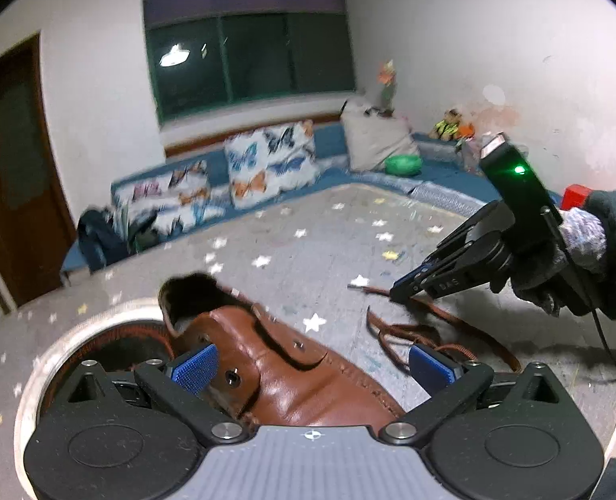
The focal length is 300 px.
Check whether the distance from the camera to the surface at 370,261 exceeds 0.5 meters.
No.

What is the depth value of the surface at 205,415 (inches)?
2.4 inches.

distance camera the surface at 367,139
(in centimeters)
206.7 centimeters.

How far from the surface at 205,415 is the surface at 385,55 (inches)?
118.7 inches.

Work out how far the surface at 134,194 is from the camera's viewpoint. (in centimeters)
156.4 centimeters.

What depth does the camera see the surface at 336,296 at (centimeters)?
34.1 centimeters.

